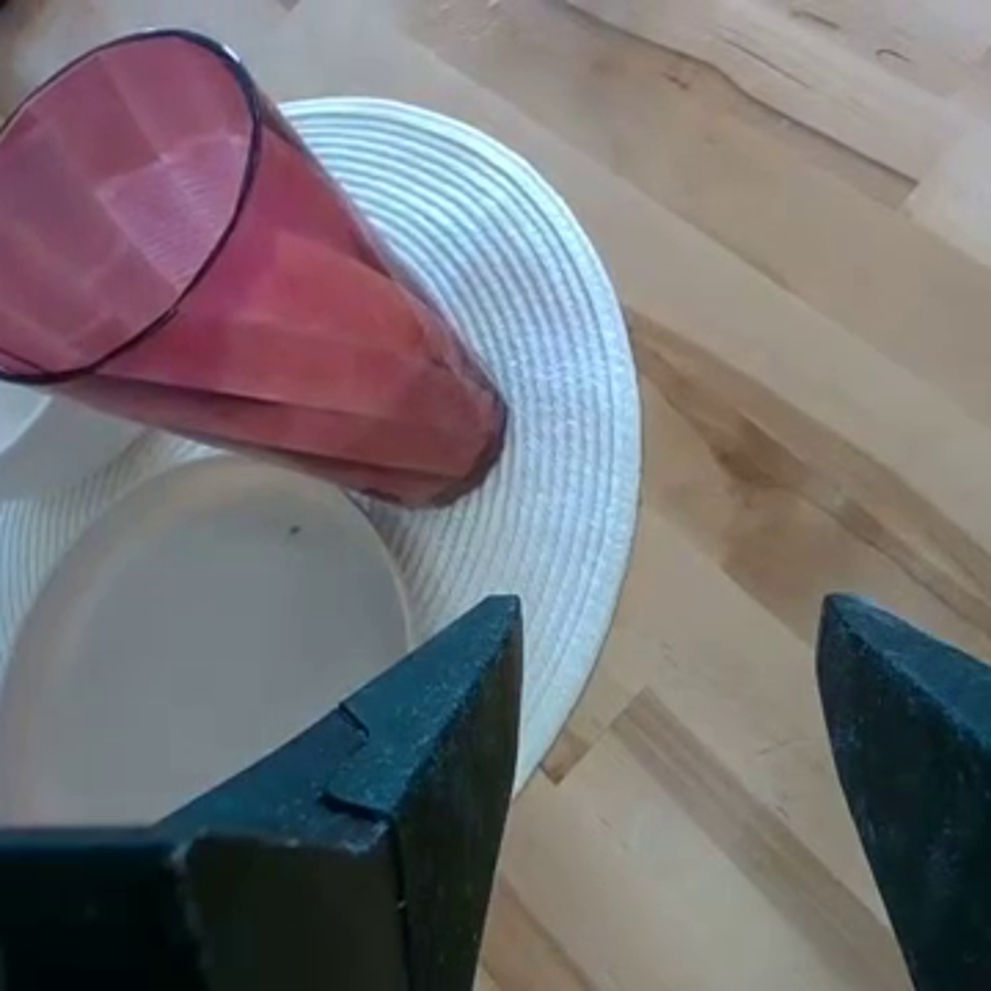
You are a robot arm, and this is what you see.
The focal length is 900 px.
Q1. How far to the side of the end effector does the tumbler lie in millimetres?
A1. left by 90 millimetres

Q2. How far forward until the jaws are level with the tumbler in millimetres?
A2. 95 millimetres

